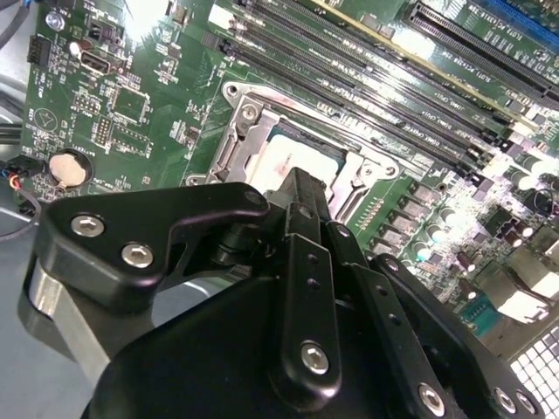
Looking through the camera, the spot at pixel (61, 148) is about 193 mm away.
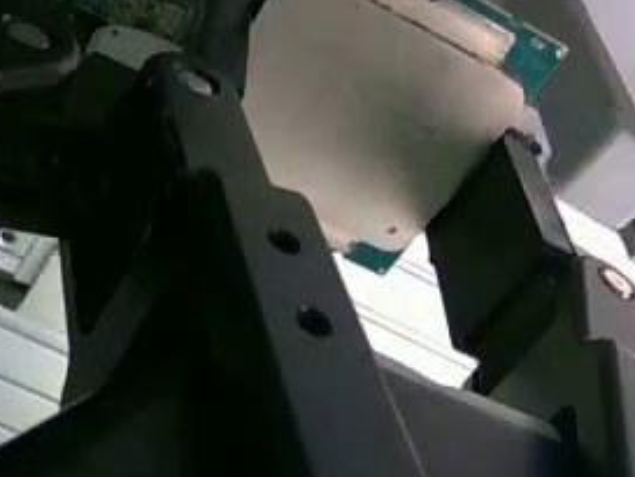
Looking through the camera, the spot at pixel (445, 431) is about 89 mm away.
